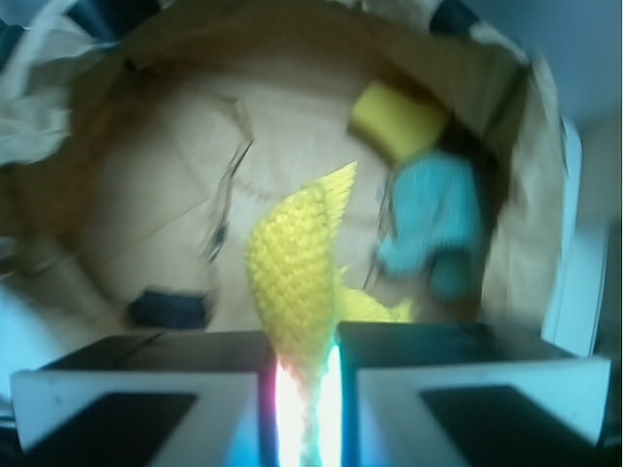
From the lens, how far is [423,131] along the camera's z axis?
197mm

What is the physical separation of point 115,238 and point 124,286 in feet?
0.109

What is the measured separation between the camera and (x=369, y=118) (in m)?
0.200

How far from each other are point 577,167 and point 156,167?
28.8cm

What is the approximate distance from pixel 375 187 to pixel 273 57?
10.9 centimetres

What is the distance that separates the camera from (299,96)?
224 millimetres

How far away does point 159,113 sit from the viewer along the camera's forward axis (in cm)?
22.5

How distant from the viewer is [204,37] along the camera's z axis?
0.640 ft

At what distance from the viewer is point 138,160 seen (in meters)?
0.221

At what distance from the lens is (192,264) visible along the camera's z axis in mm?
217

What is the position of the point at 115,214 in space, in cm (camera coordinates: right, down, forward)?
(-12.4, -1.6, 21.7)

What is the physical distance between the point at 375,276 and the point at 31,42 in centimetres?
22.4

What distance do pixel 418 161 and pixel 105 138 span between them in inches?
8.31

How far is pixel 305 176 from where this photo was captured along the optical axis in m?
0.222

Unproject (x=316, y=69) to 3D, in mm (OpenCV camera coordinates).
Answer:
(14, -111, 209)

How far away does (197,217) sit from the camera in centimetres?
22.0

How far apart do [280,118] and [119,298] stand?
16.6 centimetres

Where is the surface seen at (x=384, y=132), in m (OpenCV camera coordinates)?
(0.056, -0.066, 0.199)
